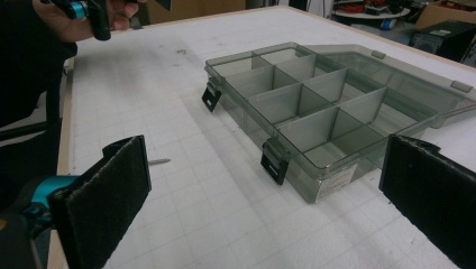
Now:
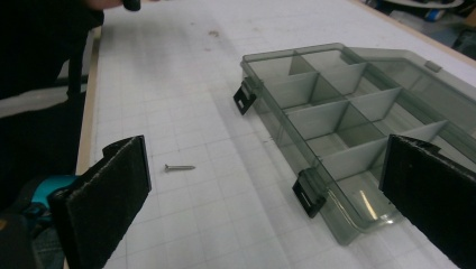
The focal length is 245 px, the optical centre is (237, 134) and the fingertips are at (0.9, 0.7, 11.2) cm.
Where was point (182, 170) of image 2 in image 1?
[158, 163]
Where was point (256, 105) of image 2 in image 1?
[223, 102]
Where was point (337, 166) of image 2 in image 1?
[297, 136]
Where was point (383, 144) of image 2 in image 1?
[334, 111]
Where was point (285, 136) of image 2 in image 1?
[249, 119]
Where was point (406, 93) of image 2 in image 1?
[353, 73]
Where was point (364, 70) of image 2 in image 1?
[316, 61]
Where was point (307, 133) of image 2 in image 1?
[271, 118]
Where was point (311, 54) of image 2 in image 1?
[269, 54]
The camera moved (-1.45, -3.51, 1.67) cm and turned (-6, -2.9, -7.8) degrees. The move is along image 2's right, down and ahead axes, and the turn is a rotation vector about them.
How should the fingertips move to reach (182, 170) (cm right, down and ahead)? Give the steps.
In image 1: (158, 163)
Lens distortion: small
Without the rotation = (158, 163) rotated by (6, 2.9, 7.8) degrees = (170, 127)
Shift in y = 127 - 170 = -43 px
Pixels from centre = 127 - 134 = -7 px
Depth = (focal length * move down - pixels from centre * move ahead) / shift = (245 * (-3.51) - (-7) * 1.67) / (-43) = (-859.95 - (-11.69)) / (-43) = -848.26 / (-43) = 19.7 cm
Right of the camera = (x - centre x) * depth / focal length = (182 - 237) * 19.7 / 245 = -4.4 cm
Down from the camera = (y - centre y) * depth / focal length = (170 - 134) * 19.7 / 245 = 2.9 cm
From the fingertips = (right, down, depth) - fingertips = (-4.4, 2.9, 19.7) - (0.9, 0.7, 11.2) = (-5.3, 2.2, 8.5) cm
Between the fingers? no
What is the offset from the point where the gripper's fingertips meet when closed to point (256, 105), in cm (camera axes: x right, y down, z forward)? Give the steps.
In image 1: (223, 102)
Lens distortion: small
Without the rotation = (223, 102) rotated by (6, 2.9, 7.8) degrees = (242, 75)
Shift in y = 75 - 105 = -30 px
Pixels from centre = 75 - 134 = -59 px
Depth = (focal length * move down - pixels from centre * move ahead) / shift = (245 * (-3.51) - (-59) * 1.67) / (-30) = (-859.95 - (-98.53)) / (-30) = -761.42 / (-30) = 25.4 cm
Right of the camera = (x - centre x) * depth / focal length = (256 - 237) * 25.4 / 245 = 2.0 cm
Down from the camera = (y - centre y) * depth / focal length = (105 - 134) * 25.4 / 245 = -3.0 cm
From the fingertips = (right, down, depth) - fingertips = (2.0, -3.0, 25.4) - (0.9, 0.7, 11.2) = (1.1, -3.7, 14.2) cm
Between the fingers? no
